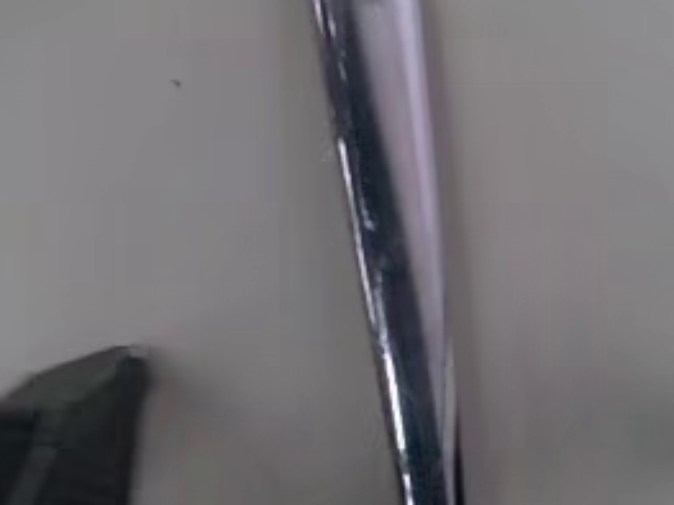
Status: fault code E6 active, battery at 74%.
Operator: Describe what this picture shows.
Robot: A long, shiny, metallic-looking object lies on a plain grey surface, with a dark gripper tip at the lower left.
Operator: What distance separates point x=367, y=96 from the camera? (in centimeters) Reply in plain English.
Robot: About 10 cm from the camera.
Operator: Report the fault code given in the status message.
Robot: The fault code is E6.
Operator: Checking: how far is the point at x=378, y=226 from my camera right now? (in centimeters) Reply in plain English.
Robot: Maybe 10 cm.
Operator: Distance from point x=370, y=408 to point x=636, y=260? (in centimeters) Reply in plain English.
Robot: approx 3 cm
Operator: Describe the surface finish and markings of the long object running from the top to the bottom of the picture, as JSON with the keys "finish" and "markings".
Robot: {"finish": "glossy", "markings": "bright reflective streaks beside a dark band"}
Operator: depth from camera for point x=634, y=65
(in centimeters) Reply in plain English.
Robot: The camera is 11 cm from point x=634, y=65.
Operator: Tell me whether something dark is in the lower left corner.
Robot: Yes, there is something dark in the lower left corner.
